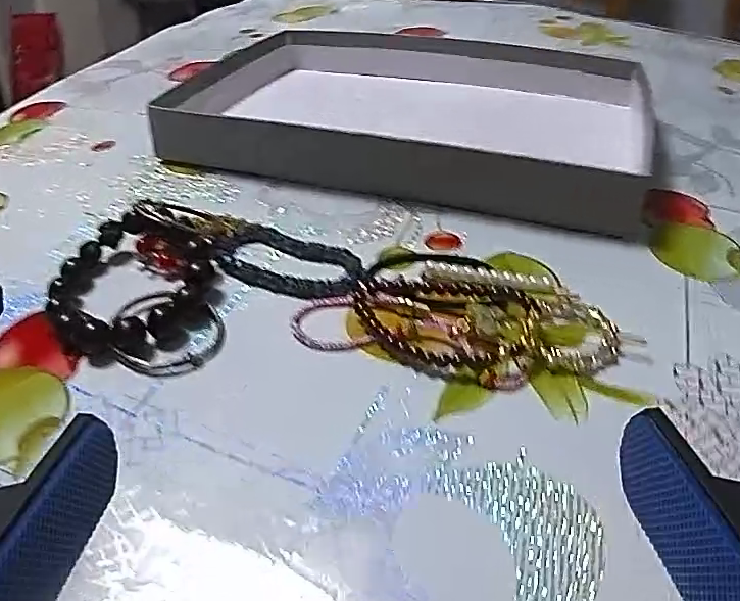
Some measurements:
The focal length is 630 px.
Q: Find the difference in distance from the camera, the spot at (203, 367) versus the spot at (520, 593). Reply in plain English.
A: 7.5 cm, approximately.
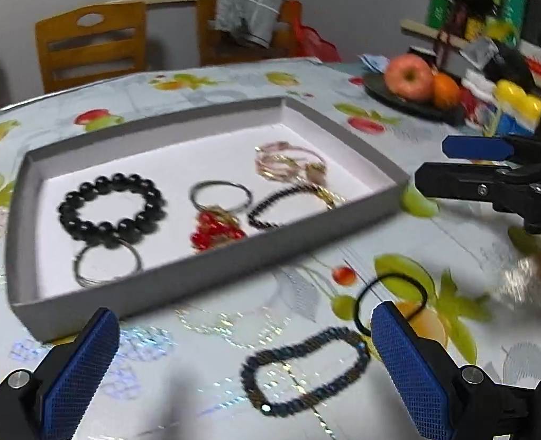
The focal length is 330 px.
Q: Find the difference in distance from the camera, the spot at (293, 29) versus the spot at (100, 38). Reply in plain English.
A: 18.6 cm, approximately.
